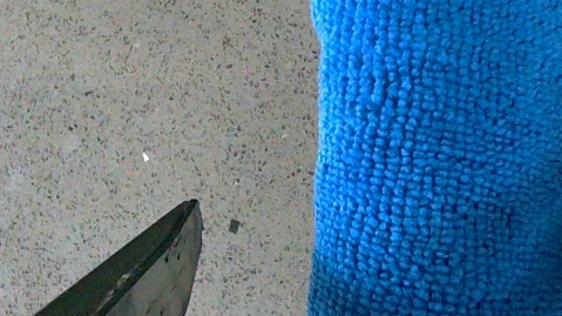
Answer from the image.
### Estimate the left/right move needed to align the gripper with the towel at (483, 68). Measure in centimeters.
right: 1.6 centimeters

